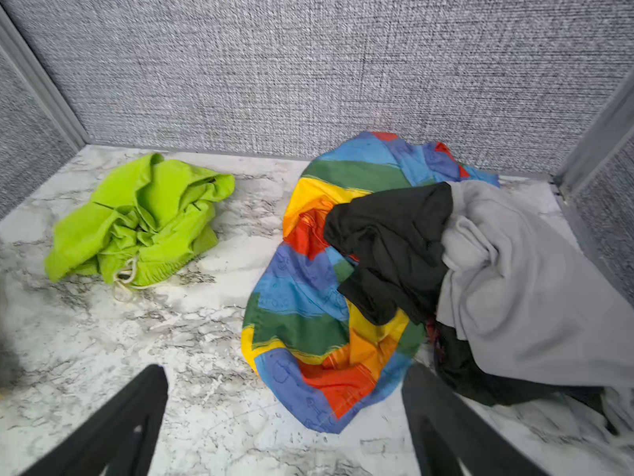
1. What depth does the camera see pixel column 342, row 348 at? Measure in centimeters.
34.3 cm
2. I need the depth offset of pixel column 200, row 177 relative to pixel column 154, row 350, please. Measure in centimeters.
6.0 cm
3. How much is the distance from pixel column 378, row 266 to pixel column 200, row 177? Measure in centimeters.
30.7 cm
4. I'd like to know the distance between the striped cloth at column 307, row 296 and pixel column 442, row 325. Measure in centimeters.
16.5 cm
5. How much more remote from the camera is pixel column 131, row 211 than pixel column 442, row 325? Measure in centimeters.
8.5 cm
